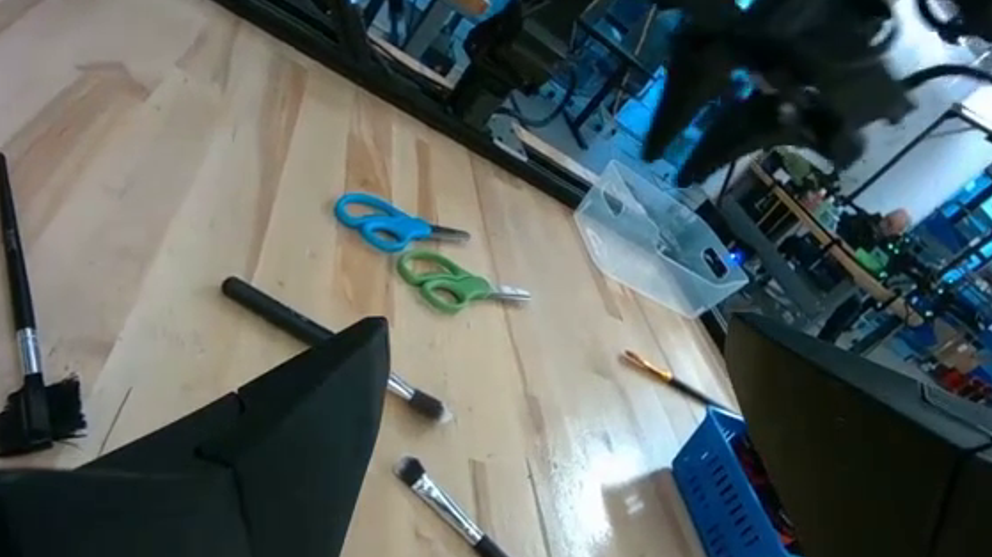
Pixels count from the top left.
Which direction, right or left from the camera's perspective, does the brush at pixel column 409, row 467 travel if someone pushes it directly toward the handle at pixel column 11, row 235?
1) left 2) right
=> 1)
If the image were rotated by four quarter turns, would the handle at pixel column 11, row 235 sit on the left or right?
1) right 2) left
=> 2)
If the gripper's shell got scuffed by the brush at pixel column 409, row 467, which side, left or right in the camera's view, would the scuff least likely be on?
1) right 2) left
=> 1)
